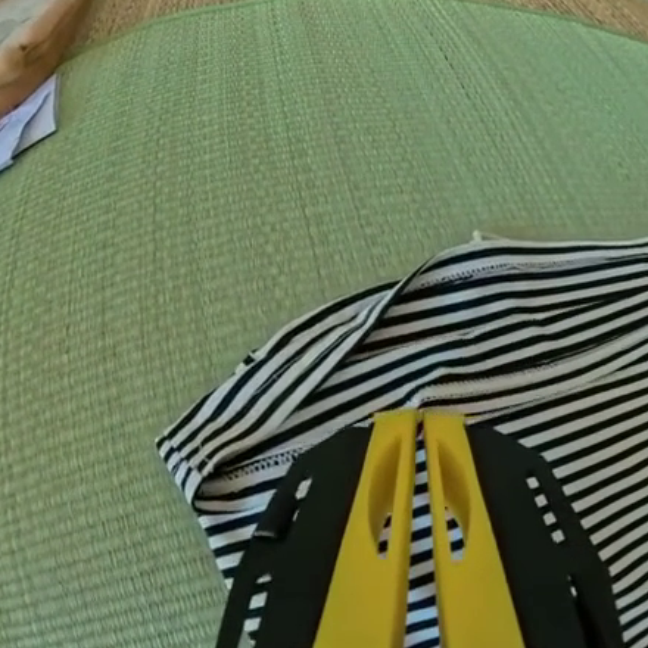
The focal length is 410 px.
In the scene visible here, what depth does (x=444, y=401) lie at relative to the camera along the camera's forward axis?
8.60 inches

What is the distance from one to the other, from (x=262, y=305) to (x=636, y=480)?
0.258m

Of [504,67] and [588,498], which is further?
[504,67]

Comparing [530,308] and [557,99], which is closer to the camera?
[530,308]

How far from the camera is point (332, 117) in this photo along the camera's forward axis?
32.5 centimetres

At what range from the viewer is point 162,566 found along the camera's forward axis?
0.624 ft

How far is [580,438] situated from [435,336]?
0.109 metres

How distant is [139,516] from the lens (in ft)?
0.662

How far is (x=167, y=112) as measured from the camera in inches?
13.06

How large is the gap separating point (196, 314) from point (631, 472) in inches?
11.29

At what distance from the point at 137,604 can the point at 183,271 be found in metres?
0.195

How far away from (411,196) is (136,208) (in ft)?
0.634

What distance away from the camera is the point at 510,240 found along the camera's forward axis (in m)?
0.264

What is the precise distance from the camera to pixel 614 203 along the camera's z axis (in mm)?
300

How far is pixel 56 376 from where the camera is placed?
0.236m

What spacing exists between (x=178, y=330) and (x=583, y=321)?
0.256 meters

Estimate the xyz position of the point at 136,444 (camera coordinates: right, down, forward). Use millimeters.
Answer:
(-108, 61, 218)

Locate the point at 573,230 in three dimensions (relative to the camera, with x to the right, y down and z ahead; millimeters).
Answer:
(187, -82, 284)

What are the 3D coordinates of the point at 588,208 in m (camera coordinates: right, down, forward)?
(0.208, -0.107, 0.295)

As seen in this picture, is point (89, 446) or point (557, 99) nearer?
point (89, 446)

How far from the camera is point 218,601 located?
182 mm

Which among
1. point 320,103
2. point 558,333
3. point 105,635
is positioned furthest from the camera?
point 320,103

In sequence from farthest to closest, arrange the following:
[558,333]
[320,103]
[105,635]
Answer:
[320,103], [558,333], [105,635]
